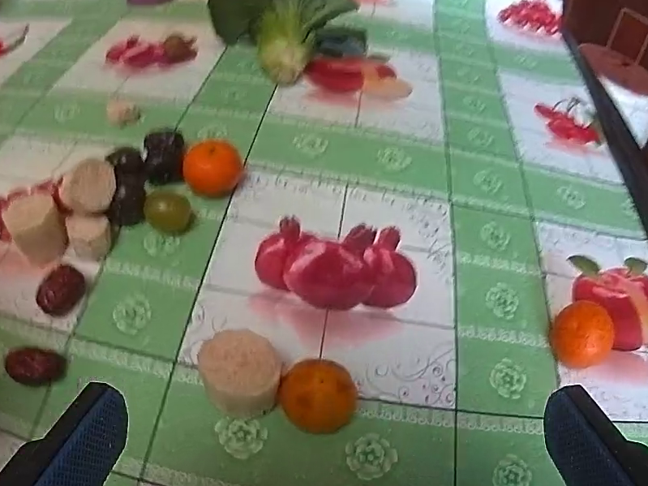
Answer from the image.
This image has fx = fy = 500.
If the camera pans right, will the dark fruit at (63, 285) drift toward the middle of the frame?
No.
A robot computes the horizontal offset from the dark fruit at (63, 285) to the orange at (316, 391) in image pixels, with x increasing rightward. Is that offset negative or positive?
Positive.
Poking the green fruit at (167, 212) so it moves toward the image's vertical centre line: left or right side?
Left.
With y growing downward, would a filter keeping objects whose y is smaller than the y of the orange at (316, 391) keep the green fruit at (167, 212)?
Yes.
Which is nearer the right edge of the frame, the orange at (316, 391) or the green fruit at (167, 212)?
The orange.
